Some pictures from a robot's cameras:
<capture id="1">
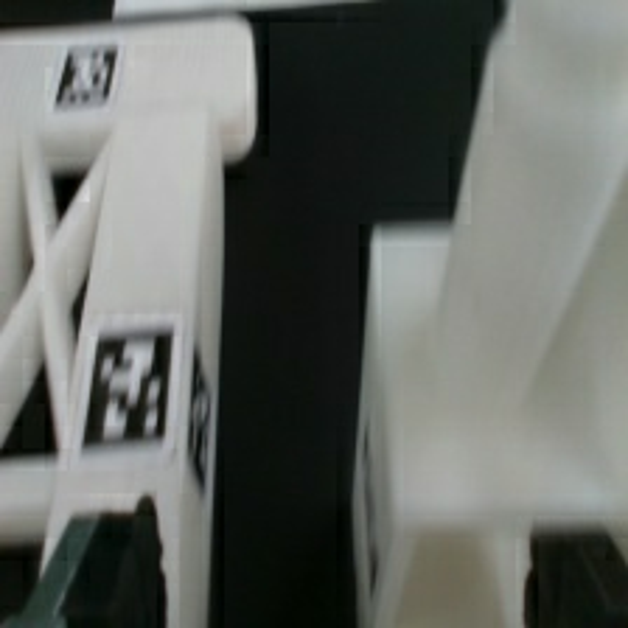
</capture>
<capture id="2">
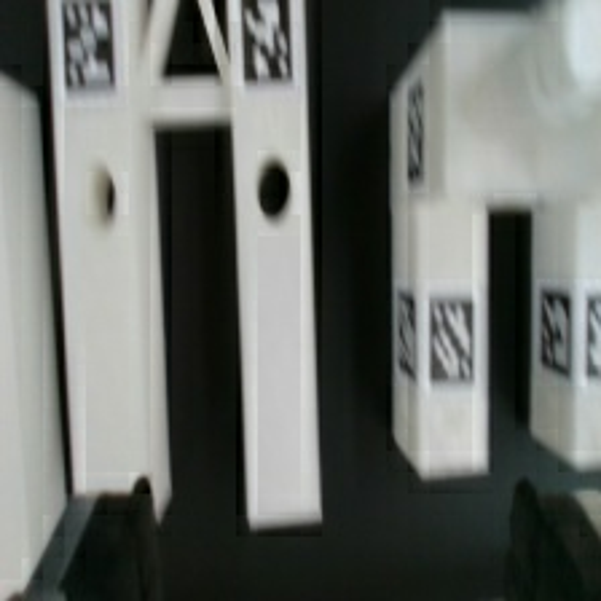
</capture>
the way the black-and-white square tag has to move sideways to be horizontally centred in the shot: left.
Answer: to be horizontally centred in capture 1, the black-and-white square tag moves right.
